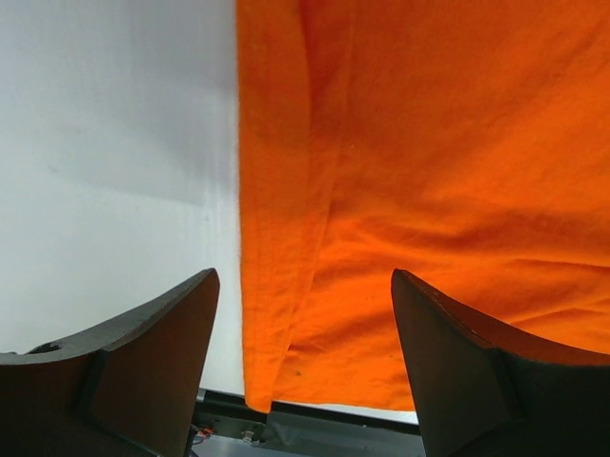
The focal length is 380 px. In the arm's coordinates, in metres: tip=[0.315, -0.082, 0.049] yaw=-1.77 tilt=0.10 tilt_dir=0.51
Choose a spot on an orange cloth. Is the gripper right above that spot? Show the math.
Orange cloth: at (422, 137)
Spot straight below the gripper: (308, 219)
Error right in the picture ~ 0.042 m
Error up in the picture ~ 0.044 m
Picture right, in the arm's axes = (cos(yaw), sin(yaw)) = (cos(-1.77), sin(-1.77)) = (-0.198, -0.980)
Picture up, in the arm's axes = (-sin(yaw), cos(yaw)) = (0.980, -0.198)
Move = error right * picture right + error up * picture up = 0.042 * (-0.198, -0.980) + 0.044 * (0.980, -0.198) = (0.035, -0.050) m
Goal = tip + move = (0.315, -0.082) + (0.035, -0.050) = (0.350, -0.132) m
Distance to move = sqrt(0.035**2 + (-0.050)**2) = 0.061 m
Lined up (within 0.02 m)? 0.061 >= 0.02, so no
